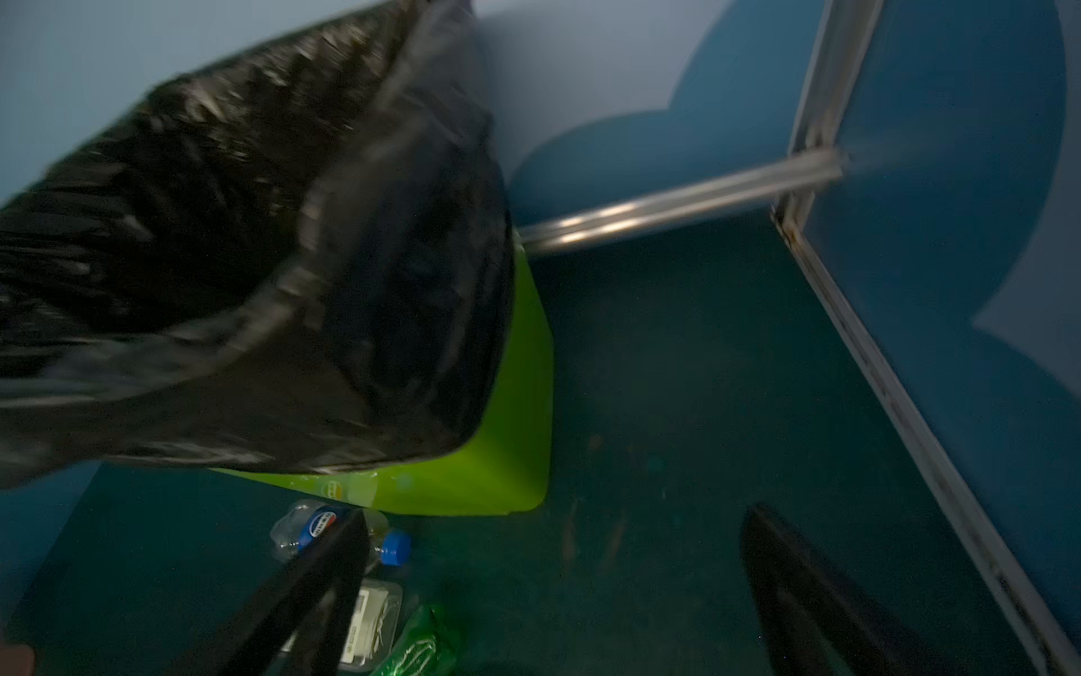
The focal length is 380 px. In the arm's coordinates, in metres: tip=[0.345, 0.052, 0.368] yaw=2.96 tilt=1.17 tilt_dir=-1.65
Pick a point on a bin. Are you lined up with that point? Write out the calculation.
Bin: pixel (468, 486)
Going straight down, the gripper lands at: (626, 614)
Offset right in the image ≈ -0.110 m
Offset up in the image ≈ 0.077 m
Image right, in the arm's axes = (cos(yaw), sin(yaw)) = (cos(2.96), sin(2.96)) = (-0.984, 0.181)
Image up, in the arm's axes = (-sin(yaw), cos(yaw)) = (-0.181, -0.984)
Move = offset right * image right + offset up * image up = -0.110 * (-0.984, 0.181) + 0.077 * (-0.181, -0.984) = (0.094, -0.096) m
Target = tip + move = (0.345, 0.052) + (0.094, -0.096) = (0.439, -0.044) m
Distance to move = sqrt(0.094^2 + (-0.096)^2) = 0.134 m
Lined up (within 0.02 m)? 0.134 >= 0.02, so no
